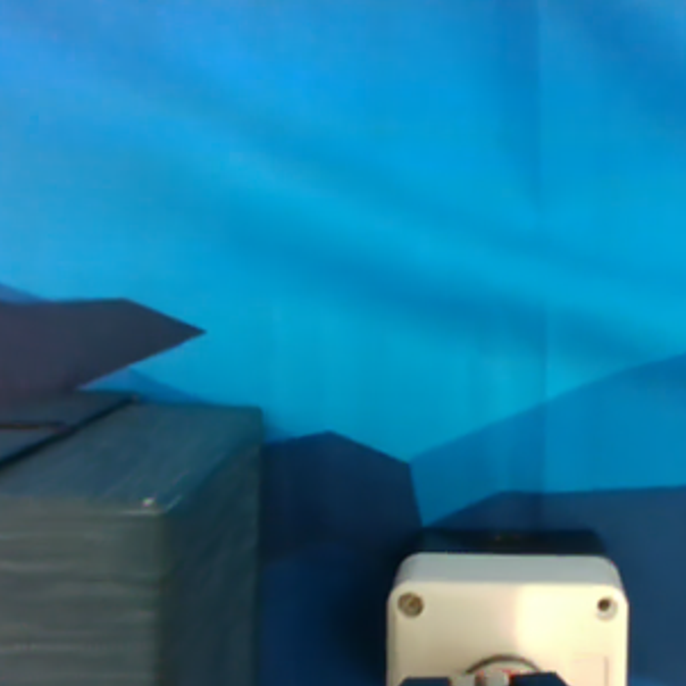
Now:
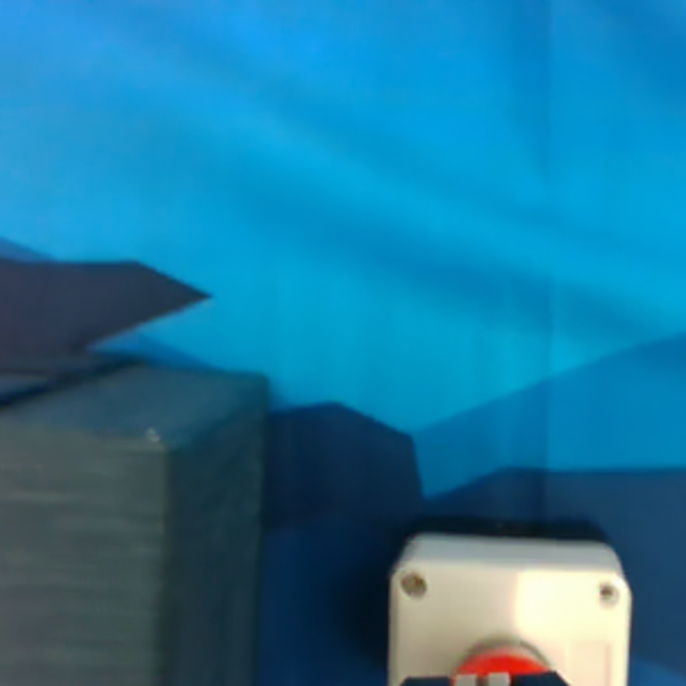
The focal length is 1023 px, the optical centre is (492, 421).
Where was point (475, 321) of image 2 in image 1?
[468, 348]
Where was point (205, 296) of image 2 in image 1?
[198, 332]
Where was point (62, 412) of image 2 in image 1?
[54, 474]
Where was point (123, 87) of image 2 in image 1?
[106, 123]
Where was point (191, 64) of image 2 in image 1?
[174, 99]
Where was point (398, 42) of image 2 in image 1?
[382, 70]
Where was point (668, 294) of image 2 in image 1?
[661, 315]
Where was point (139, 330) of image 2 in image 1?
[132, 368]
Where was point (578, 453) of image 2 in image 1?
[575, 476]
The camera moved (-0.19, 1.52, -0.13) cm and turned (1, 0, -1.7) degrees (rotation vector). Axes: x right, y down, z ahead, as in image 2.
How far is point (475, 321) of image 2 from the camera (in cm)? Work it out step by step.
Match in image 1: (468, 348)
Lens distortion: small
With the camera's turn undone = (468, 348) rotated by (-1, 0, 1.7) degrees = (470, 365)
Shift in y = 365 - 321 = 44 px
Pixels from centre = 365 - 421 = -56 px
Depth = (focal length × move down - pixels from centre × move ahead) / shift = (1023 × 1.52 - (-56) × (-0.13)) / 44 = (1554.96 - 7.28) / 44 = 1547.68 / 44 = 35.2 cm
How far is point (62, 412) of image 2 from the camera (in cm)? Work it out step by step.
Match in image 1: (54, 474)
Lens distortion: small
With the camera's turn undone = (54, 474) rotated by (-1, 0, 1.7) degrees = (52, 479)
Shift in y = 479 - 412 = 67 px
Pixels from centre = 479 - 421 = 58 px
Depth = (focal length × move down - pixels from centre × move ahead) / shift = (1023 × 1.52 - 58 × (-0.13)) / 67 = (1554.96 - (-7.54)) / 67 = 1562.5 / 67 = 23.3 cm
